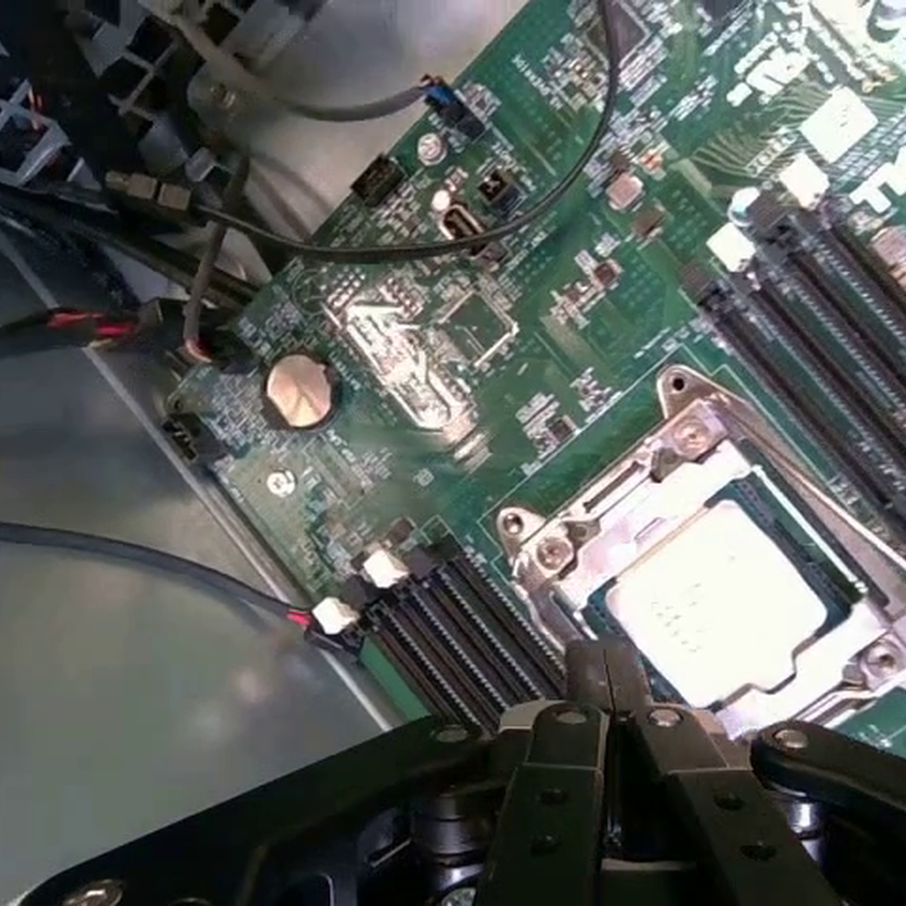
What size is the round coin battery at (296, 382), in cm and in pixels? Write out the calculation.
Real size ≈ 2.2 cm
Opposite edges: (280, 357), (323, 421)
Size in pixels = √((323 - 280)² + (421 - 357)²) = 77 px
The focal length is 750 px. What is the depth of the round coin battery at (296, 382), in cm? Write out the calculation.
Distance from the camera = focal length × real size / size in pixels = 750 × 2.2 / 77 = 21.4 cm
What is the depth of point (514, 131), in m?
0.188
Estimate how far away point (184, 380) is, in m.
0.219
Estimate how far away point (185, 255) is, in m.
0.222
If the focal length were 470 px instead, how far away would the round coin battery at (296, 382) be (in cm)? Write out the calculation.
Distance from the camera = focal length × real size / size in pixels = 470 × 2.2 / 77 = 13.4 cm
